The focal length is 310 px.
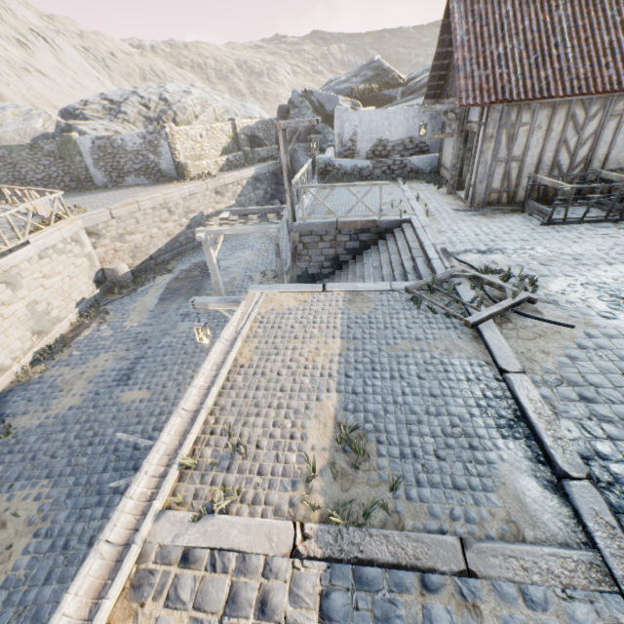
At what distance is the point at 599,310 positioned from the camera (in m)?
5.20

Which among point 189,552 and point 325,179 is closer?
point 189,552

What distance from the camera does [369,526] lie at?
2.84 meters

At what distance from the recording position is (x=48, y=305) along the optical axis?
38.5 ft

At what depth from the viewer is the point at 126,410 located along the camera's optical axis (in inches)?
337

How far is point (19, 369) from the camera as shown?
1022 cm

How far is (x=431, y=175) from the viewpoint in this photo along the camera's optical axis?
14266 mm

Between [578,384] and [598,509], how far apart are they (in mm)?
1708

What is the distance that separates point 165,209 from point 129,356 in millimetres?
9809

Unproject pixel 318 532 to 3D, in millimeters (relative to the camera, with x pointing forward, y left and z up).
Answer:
(2801, -57, -1982)

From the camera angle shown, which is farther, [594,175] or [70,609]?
[594,175]

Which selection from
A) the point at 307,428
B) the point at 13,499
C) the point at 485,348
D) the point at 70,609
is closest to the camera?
the point at 70,609

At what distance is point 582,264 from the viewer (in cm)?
657

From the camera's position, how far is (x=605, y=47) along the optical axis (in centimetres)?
838

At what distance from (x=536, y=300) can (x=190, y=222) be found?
59.1 ft

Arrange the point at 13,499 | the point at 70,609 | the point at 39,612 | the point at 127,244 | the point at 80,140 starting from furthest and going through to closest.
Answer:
1. the point at 80,140
2. the point at 127,244
3. the point at 13,499
4. the point at 39,612
5. the point at 70,609

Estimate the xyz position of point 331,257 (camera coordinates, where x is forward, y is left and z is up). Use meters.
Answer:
(11.28, -0.69, 1.96)

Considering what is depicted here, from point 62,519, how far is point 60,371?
5517 mm

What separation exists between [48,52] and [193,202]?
78190mm

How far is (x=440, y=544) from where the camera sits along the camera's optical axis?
2.65m

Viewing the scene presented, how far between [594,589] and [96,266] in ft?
58.5

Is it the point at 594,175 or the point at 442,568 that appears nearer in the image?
the point at 442,568

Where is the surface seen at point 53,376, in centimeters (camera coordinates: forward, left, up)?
(1003, 832, -208)
